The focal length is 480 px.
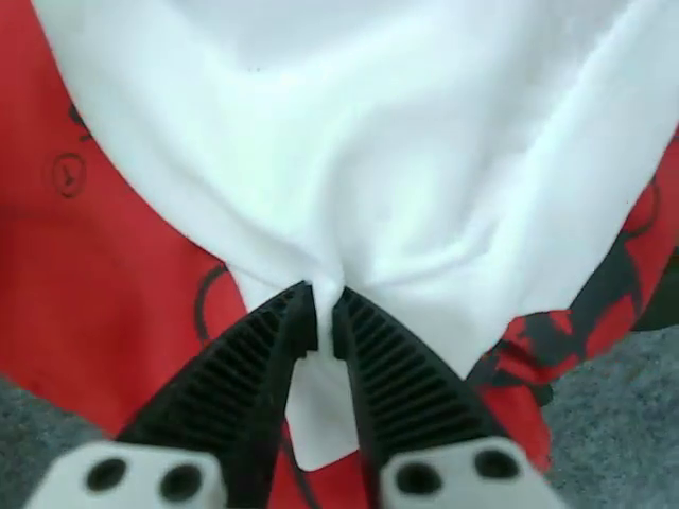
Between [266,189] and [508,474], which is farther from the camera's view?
[266,189]

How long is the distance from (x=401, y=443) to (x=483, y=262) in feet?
0.22

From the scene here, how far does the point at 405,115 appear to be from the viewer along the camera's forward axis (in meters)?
0.13

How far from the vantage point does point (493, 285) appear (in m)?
0.14

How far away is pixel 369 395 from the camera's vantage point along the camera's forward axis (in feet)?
0.31

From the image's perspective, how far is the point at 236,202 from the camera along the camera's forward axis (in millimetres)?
136

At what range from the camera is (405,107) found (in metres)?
0.13

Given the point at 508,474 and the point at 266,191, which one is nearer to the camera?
the point at 508,474

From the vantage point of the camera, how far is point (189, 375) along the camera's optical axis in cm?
9.8

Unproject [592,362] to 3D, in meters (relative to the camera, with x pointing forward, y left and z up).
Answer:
(0.199, -0.106, -0.047)

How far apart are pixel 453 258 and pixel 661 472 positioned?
0.17 metres

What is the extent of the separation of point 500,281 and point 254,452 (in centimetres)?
8.1

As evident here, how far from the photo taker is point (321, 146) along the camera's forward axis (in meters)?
0.13

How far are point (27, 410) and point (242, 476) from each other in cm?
16.2

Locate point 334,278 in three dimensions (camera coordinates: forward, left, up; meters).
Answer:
(0.134, 0.000, -0.009)

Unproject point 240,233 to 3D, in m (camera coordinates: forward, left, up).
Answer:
(0.139, 0.027, 0.004)

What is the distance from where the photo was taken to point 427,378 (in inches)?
3.86

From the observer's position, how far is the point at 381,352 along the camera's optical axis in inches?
4.12

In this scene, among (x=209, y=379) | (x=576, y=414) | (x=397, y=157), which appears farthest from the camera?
(x=576, y=414)

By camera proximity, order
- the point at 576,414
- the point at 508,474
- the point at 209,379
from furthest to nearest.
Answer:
the point at 576,414 → the point at 209,379 → the point at 508,474

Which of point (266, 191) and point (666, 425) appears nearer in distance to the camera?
point (266, 191)

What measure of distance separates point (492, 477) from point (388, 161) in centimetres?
8.4

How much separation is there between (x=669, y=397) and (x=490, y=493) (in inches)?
7.20
